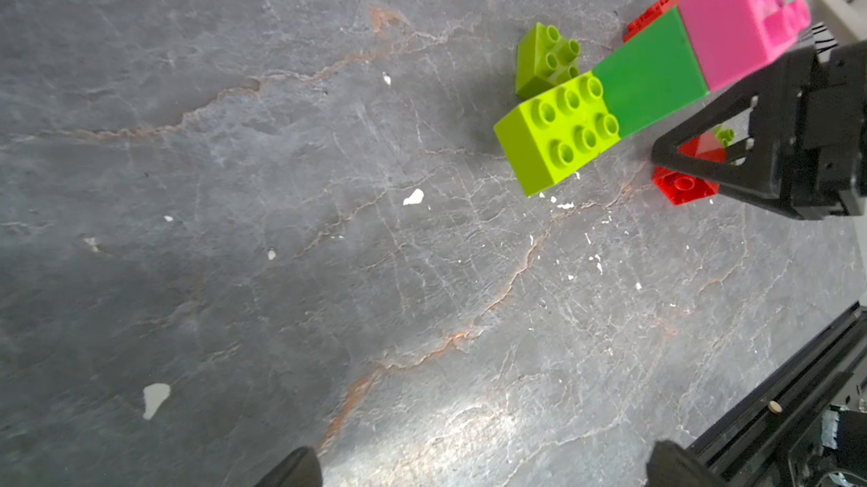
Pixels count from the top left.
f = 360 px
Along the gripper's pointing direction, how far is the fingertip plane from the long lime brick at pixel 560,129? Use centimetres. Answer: 9.0 centimetres
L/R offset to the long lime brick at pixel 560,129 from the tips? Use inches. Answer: 1.3 inches to the right
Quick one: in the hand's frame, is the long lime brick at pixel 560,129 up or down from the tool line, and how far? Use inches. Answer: 2.6 inches up
